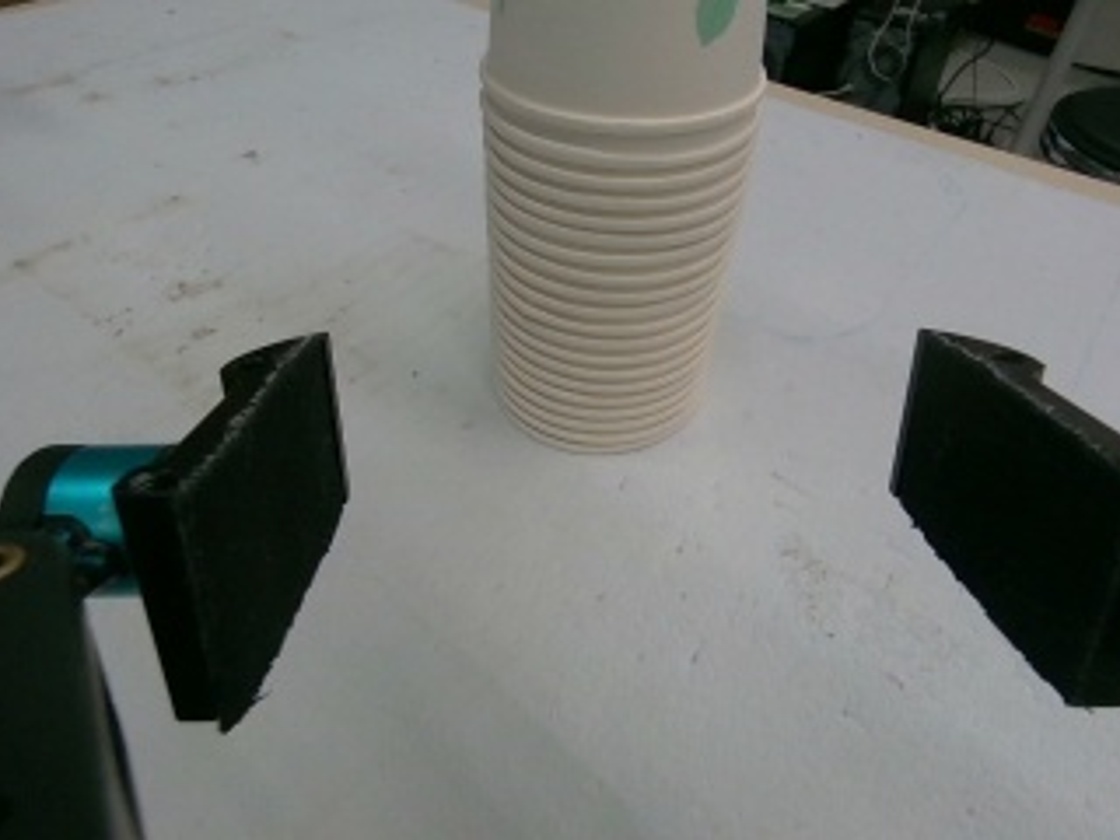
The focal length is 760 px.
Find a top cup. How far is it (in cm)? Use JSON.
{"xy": [645, 61], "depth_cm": 16.0}
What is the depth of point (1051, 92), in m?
1.526
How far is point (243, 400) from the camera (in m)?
0.087
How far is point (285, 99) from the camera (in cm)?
43.0
